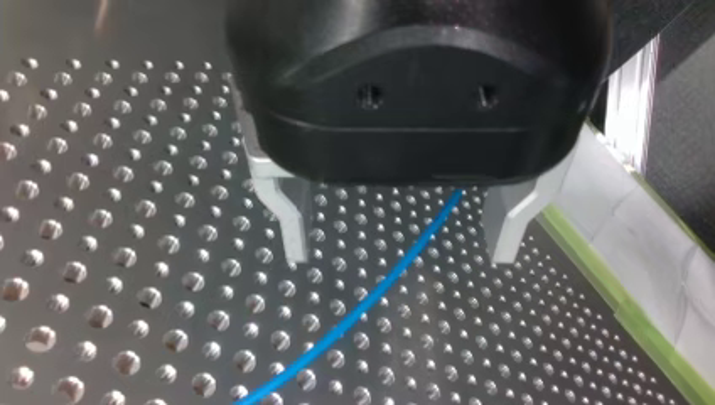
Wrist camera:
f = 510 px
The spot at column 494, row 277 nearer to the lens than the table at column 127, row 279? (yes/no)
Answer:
No
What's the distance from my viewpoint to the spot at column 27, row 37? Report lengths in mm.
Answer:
Looks like 248 mm.
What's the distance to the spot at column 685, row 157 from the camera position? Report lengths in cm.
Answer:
That's 82.0 cm.
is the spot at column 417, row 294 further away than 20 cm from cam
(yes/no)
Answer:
Yes
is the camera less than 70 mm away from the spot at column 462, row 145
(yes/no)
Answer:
No
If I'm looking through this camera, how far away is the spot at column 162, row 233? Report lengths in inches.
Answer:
8.8 in or so.
